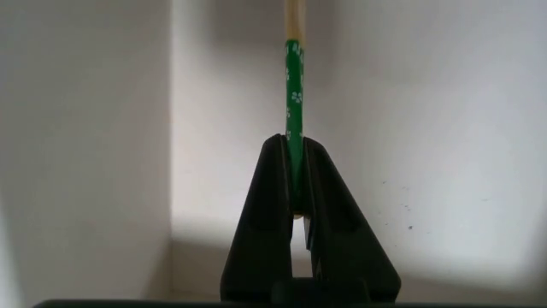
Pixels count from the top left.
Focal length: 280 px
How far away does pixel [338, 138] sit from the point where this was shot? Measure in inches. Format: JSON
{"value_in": 8.4}
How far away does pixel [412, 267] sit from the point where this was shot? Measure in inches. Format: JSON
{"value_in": 9.6}
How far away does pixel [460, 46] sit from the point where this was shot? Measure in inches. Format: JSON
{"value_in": 7.1}
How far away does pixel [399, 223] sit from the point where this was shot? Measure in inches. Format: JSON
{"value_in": 9.1}
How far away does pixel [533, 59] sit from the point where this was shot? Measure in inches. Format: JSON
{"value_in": 7.0}
